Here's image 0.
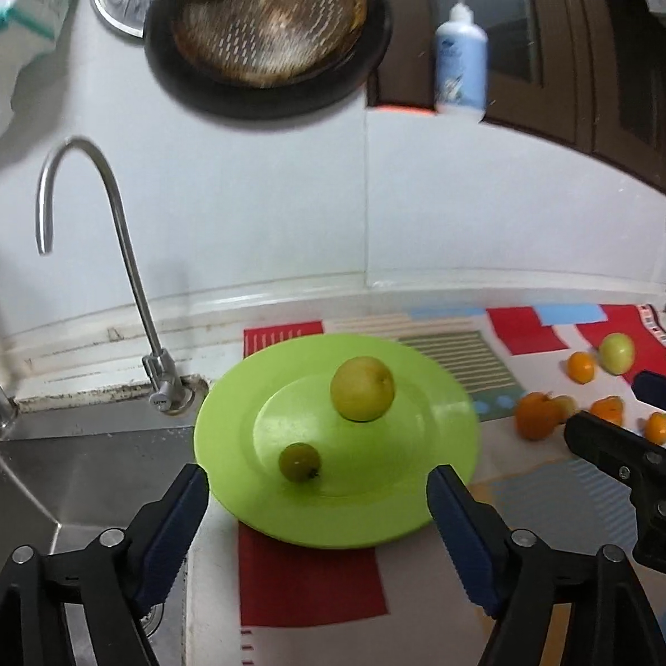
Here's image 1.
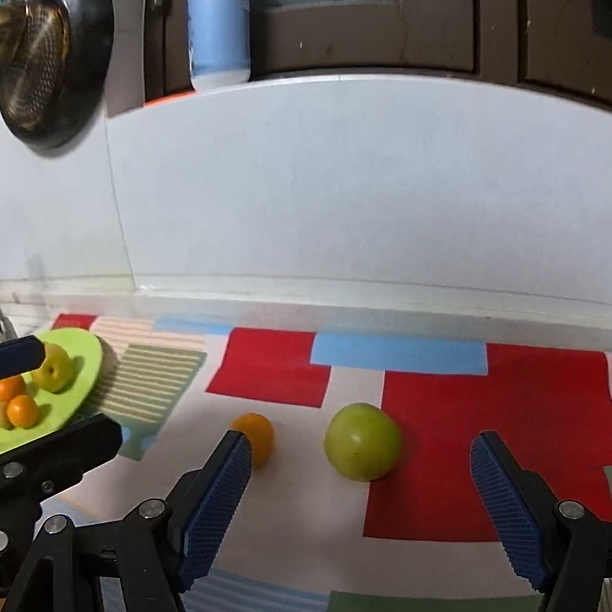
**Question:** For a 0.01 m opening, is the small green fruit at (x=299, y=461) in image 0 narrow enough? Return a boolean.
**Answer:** false

